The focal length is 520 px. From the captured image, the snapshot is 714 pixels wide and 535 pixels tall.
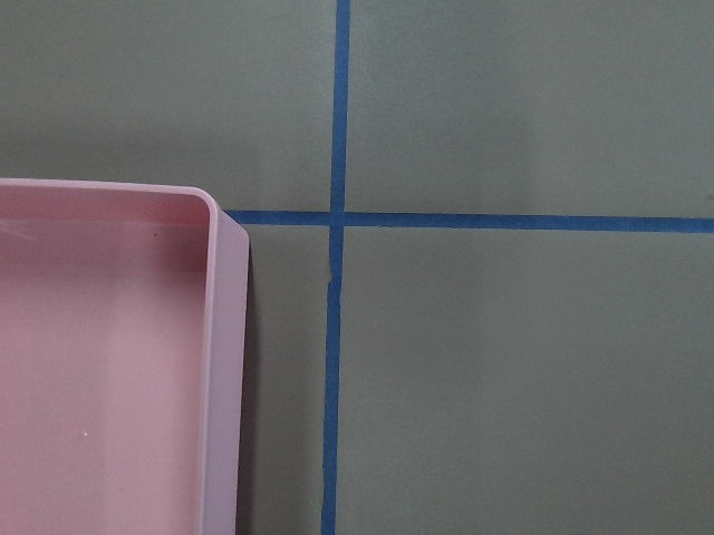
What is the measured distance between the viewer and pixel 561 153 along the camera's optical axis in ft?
1.215

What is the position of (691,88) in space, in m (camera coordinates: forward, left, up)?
(0.369, -0.239, 0.127)

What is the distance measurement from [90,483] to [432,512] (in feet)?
0.808

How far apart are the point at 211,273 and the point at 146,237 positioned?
13.3cm

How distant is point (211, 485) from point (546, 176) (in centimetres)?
29.8

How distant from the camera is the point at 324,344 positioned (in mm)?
373

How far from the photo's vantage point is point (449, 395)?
369 mm

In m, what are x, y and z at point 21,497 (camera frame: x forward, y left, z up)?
(0.372, 0.244, -0.169)

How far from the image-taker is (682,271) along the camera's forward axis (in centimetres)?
36.5

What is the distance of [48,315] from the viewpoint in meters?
0.376

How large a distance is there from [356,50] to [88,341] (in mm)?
288

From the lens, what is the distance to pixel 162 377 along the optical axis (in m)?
0.372

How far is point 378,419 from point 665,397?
0.203m

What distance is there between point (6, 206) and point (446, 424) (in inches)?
13.17

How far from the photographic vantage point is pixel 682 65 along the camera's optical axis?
0.369 m

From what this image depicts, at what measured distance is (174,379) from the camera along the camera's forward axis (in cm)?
37.2

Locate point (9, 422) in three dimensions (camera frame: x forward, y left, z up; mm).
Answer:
(374, 254, -115)

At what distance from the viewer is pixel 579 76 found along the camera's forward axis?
37.2 cm
